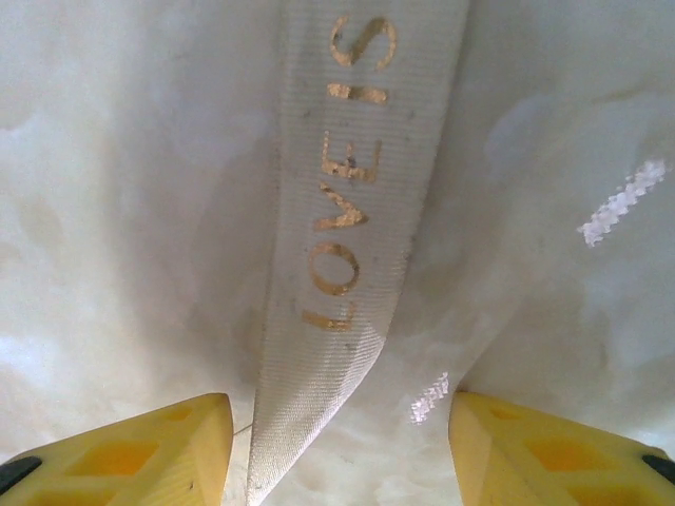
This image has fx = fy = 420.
Question: In this picture, how far from the camera is the lettered cream-beige ribbon seen at (348, 210)? [centimetres]
Answer: 7.1

Question: What's the distance to the point at (91, 149) from the camera position? [centimetres]
Answer: 7.0

